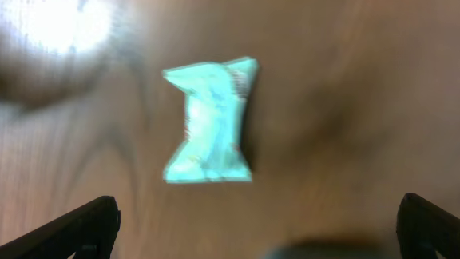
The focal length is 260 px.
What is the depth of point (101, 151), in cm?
26.1
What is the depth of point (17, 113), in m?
0.241
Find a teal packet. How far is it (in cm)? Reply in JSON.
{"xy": [216, 83], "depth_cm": 22.8}
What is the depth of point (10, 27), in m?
0.225
